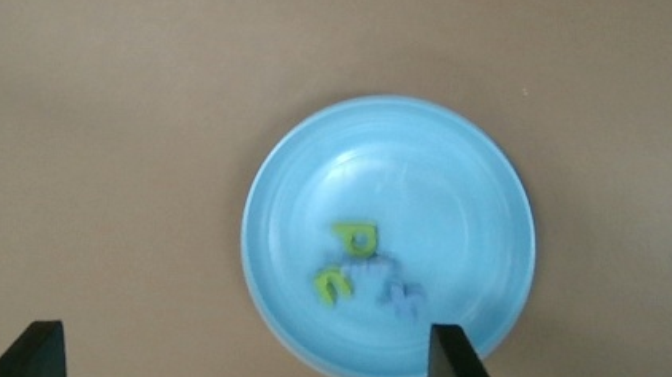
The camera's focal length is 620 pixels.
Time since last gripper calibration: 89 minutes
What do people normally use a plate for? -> A plate is normally used for holding or serving food.
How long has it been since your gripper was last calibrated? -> 89 minutes
How much more forward travel do the fingers need to be level with the blue plate at (456, 166), in inches? -> Approx. 10.7 in.
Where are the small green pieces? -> They are on the plate, next to some bluish pieces.
Sideways, where's the blue plate at (456, 166) compared to the fingertips, in inches? -> Best guess: 5.1 in right.
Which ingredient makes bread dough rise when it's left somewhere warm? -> Yeast
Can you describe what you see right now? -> I see a round light blue plate on a brown surface, with a few small green and bluish letter-shaped pieces on it and the dark tips of my gripper at the bottom edge.
